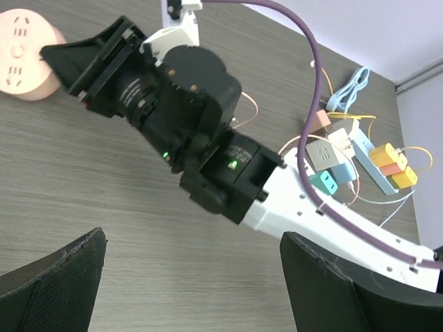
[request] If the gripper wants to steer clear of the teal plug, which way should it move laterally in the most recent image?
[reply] left
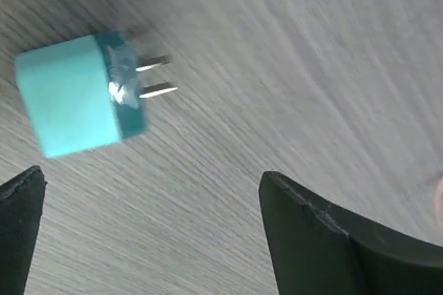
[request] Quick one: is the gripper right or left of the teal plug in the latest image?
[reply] right
